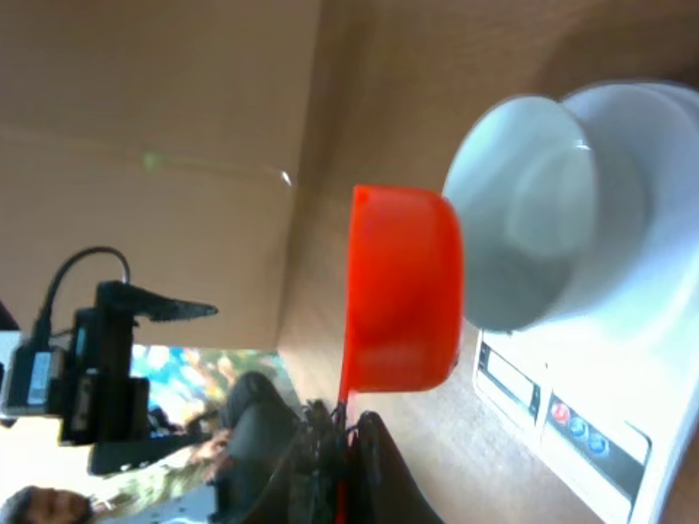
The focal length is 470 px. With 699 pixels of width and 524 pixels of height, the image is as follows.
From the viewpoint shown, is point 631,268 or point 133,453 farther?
point 133,453

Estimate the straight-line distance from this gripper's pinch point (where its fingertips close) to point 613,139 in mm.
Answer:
200

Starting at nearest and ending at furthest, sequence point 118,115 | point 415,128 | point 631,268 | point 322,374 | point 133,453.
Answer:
point 631,268 < point 133,453 < point 415,128 < point 322,374 < point 118,115

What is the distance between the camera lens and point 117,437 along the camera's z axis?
1.160ft

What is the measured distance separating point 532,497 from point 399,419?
20.1cm

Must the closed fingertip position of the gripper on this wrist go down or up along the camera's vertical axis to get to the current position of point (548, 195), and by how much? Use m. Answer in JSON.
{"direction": "up", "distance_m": 0.073}

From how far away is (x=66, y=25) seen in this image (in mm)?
829

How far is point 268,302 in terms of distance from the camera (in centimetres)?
109.5

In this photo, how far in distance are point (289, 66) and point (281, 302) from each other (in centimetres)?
50.4

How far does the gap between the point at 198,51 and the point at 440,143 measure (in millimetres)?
640

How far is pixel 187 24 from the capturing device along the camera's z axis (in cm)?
88.4

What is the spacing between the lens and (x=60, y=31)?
2.720ft

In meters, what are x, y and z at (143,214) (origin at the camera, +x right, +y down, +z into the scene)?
(-0.418, -0.096, 0.958)

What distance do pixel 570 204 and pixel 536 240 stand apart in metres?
0.03

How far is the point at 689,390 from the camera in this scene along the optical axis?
208mm

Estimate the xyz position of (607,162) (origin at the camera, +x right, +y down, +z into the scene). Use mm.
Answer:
(109, -42, 197)

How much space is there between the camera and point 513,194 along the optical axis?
29.0cm

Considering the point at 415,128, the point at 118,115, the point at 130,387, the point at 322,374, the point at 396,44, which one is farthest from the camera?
the point at 118,115

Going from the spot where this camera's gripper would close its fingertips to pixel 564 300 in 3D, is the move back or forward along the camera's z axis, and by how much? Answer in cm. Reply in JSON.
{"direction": "forward", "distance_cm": 10.8}

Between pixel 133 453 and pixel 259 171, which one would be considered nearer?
pixel 133 453

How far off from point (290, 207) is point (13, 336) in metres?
0.72

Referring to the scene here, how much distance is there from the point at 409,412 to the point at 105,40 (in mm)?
837

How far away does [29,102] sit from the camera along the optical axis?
845 millimetres

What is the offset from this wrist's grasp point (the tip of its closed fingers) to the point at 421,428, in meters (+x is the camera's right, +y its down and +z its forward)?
(0.071, 0.129, 0.370)

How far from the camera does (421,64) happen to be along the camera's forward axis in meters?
0.52

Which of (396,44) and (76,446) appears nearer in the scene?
(76,446)

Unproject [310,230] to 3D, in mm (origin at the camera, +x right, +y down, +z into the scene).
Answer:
(-72, -59, 893)
